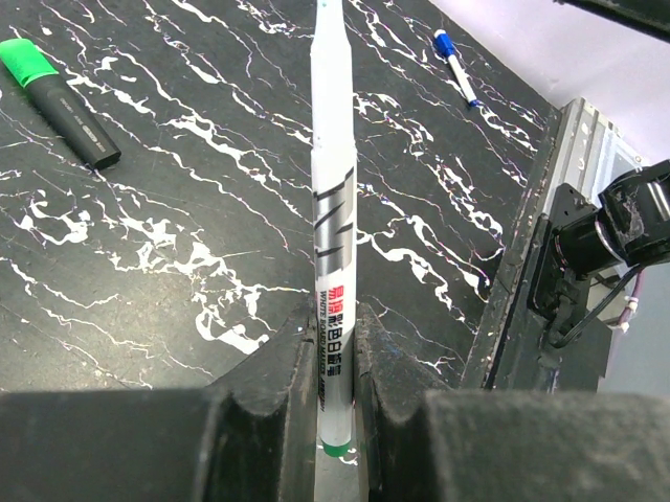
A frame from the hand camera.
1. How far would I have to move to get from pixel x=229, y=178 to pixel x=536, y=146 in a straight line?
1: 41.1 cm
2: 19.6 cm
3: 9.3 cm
1: 41.1 cm
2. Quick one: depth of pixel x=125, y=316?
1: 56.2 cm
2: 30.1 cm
2: 30.1 cm
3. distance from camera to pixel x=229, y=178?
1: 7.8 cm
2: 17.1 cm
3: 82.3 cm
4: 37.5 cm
4: 37.5 cm
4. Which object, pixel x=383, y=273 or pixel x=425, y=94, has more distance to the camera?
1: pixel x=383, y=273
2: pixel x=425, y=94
2: pixel x=425, y=94
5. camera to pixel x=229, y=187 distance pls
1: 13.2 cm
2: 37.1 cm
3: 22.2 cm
2: 37.1 cm
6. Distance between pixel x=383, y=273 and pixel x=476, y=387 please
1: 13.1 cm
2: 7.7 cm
1: 13.1 cm
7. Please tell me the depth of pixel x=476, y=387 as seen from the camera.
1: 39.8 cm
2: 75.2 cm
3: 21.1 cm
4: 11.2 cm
1: 39.8 cm
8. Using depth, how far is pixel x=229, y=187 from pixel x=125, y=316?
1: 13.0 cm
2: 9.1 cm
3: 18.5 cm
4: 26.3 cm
1: 13.0 cm
